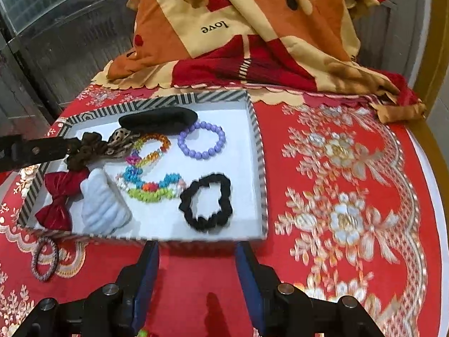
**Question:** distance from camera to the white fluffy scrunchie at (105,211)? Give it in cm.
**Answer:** It's 22.1 cm away.

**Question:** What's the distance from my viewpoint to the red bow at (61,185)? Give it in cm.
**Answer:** Around 27.6 cm.

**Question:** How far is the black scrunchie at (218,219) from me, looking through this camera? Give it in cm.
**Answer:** I'd estimate 22.3 cm.

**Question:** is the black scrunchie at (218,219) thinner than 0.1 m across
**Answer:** yes

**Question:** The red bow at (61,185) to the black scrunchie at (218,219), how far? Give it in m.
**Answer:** Estimated: 0.225 m.

